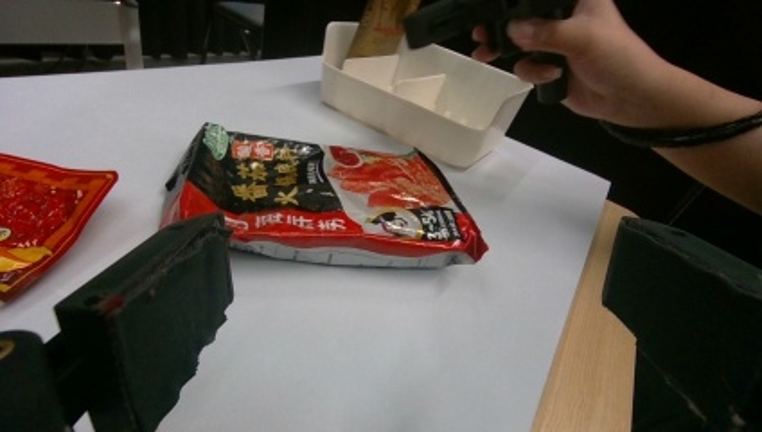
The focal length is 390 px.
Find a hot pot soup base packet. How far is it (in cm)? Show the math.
Location: (324, 204)
Endpoints: (169, 181), (474, 222)
Size in pixels = √((474 − 169)² + (222 − 181)²) = 308 px
Actual size ≈ 21.4 cm
Distance from the camera = focal length × actual size ÷ size in pixels = 390 × 21.4 ÷ 308 = 27.1 cm
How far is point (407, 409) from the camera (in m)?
0.19
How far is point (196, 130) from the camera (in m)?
0.36
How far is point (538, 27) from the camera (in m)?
0.28
